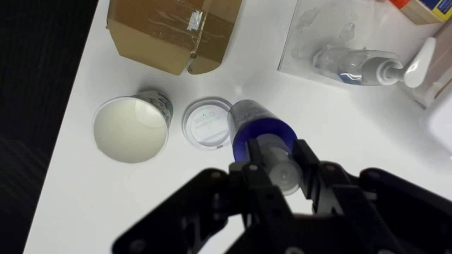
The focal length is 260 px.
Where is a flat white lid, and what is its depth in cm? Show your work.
Pixel: (208, 123)
Opposite edges: (205, 149), (207, 97)
Size in pixels = √((207 - 205)² + (149 - 97)²) = 52 px
Real size ≈ 8.3 cm
Depth = focal length × real size / size in pixels = 260 × 8.3 / 52 = 41.5 cm
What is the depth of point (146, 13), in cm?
31.9
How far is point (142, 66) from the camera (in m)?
0.383
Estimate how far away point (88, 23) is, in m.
1.085
